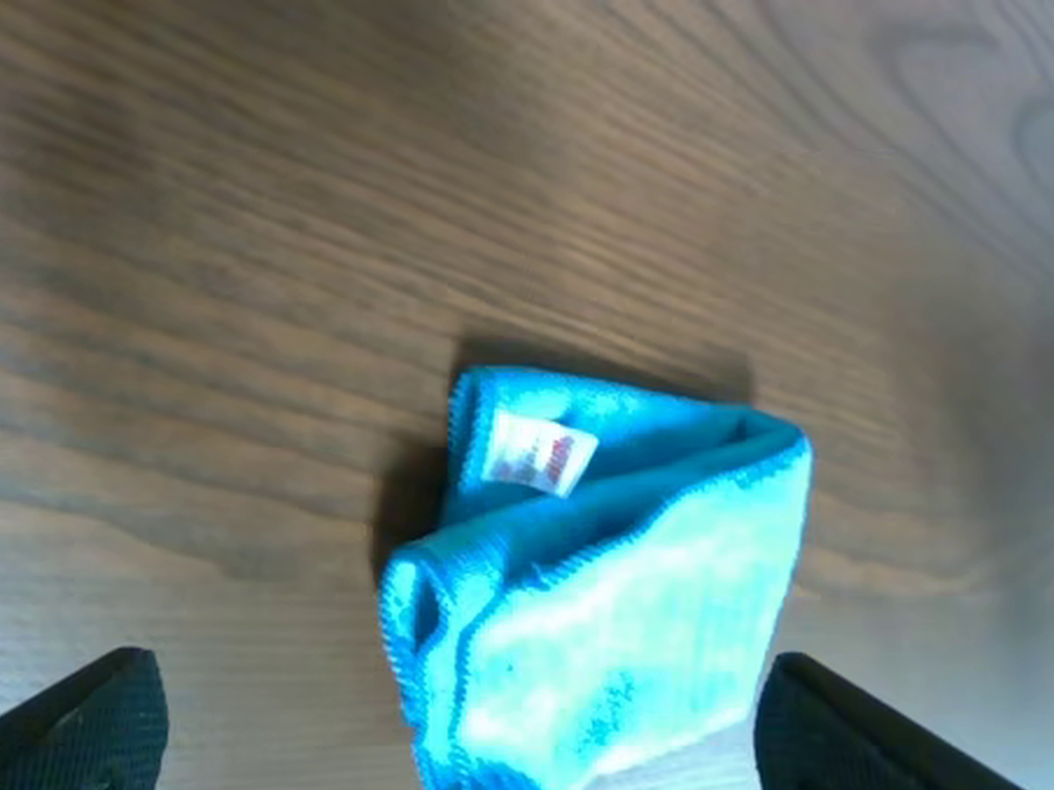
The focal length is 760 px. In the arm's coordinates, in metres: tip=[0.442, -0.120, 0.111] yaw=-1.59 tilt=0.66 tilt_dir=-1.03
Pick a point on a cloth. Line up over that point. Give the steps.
Cloth: at (579, 607)
Going straight down, the gripper lands at: (188, 500)
Offset right in the image ≈ 0.096 m
Offset up in the image ≈ -0.033 m
Image right, in the arm's axes = (cos(yaw), sin(yaw)) = (cos(-1.59), sin(-1.59)) = (-0.019, -1.000)
Image up, in the arm's axes = (-sin(yaw), cos(yaw)) = (1.000, -0.019)
Move = offset right × image right + offset up × image up = 0.096 × (-0.019, -1.000) + (-0.033) × (1.000, -0.019) = (-0.035, -0.095) m
Goal = tip + move = (0.442, -0.120) + (-0.035, -0.095) = (0.407, -0.215) m
Distance to move = √((-0.035)² + (-0.095)²) = 0.101 m
Lined up before the move (within 0.02 m)? 0.101 ≥ 0.02, so no
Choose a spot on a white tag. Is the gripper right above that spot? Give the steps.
White tag: at (537, 455)
Going straight down, the gripper lands at: (188, 500)
Offset right in the image ≈ 0.093 m
Offset up in the image ≈ 0.009 m
Image right, in the arm's axes = (cos(yaw), sin(yaw)) = (cos(-1.59), sin(-1.59)) = (-0.019, -1.000)
Image up, in the arm's axes = (-sin(yaw), cos(yaw)) = (1.000, -0.019)
Move = offset right × image right + offset up × image up = 0.093 × (-0.019, -1.000) + 0.009 × (1.000, -0.019) = (0.007, -0.093) m
Goal = tip + move = (0.442, -0.120) + (0.007, -0.093) = (0.449, -0.213) m
Distance to move = √(0.007² + (-0.093)²) = 0.093 m
Lined up (within 0.02 m)? 0.093 ≥ 0.02, so no
